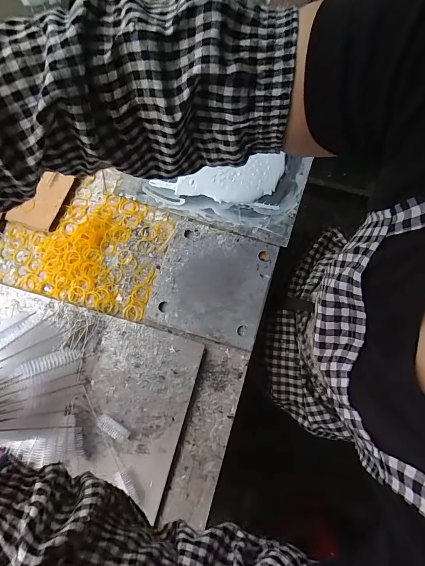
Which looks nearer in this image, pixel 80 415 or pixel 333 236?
pixel 80 415

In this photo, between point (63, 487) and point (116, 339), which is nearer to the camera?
point (63, 487)

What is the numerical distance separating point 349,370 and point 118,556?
9.67 inches

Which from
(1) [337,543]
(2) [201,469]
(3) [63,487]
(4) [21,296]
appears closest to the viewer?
(3) [63,487]

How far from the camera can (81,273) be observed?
1.800ft

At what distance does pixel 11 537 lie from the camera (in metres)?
0.216

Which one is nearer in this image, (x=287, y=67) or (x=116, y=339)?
(x=287, y=67)

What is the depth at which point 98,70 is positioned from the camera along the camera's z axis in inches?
7.98

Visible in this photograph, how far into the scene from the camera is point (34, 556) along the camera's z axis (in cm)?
20.1

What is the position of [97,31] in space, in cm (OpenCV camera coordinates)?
(-7.3, -16.0, 19.9)

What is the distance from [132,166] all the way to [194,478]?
0.448 metres

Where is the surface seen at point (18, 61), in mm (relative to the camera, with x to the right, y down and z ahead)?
(-119, -136, 193)

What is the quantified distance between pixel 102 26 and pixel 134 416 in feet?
1.536

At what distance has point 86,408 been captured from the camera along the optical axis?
488mm

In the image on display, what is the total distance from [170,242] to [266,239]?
6.82 inches

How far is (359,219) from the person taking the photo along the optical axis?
4.094 ft

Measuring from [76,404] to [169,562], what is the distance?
0.966ft

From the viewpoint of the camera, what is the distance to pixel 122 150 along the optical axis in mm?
245

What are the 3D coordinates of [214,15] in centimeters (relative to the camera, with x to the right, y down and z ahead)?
(0.1, -16.3, 19.1)

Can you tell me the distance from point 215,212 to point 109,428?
0.398 meters

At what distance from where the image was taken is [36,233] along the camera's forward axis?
56.6cm

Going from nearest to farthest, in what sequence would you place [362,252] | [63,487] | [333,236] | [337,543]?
1. [63,487]
2. [362,252]
3. [333,236]
4. [337,543]

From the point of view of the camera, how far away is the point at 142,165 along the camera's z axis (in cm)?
26.9
